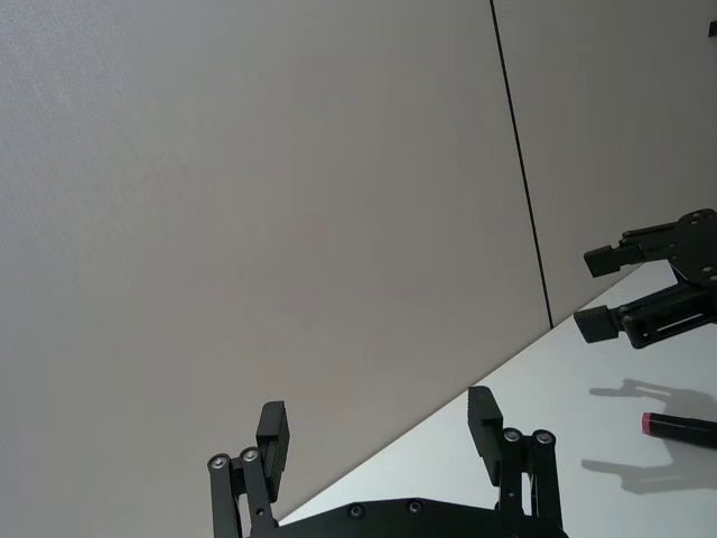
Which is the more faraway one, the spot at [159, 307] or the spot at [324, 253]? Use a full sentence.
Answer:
Comparing how far the spot at [159, 307] and the spot at [324, 253] are from the camera, the farther is the spot at [324, 253].
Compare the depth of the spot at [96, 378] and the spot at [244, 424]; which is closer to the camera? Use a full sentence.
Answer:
Comparing how far the spot at [96, 378] and the spot at [244, 424] are from the camera, the nearer is the spot at [96, 378].
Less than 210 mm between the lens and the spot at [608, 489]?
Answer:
no
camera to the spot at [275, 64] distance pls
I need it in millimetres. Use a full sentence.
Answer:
The spot at [275, 64] lies at roughly 316 mm from the camera.
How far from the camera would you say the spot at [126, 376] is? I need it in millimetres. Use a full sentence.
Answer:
The distance between the lens and the spot at [126, 376] is 285 mm.
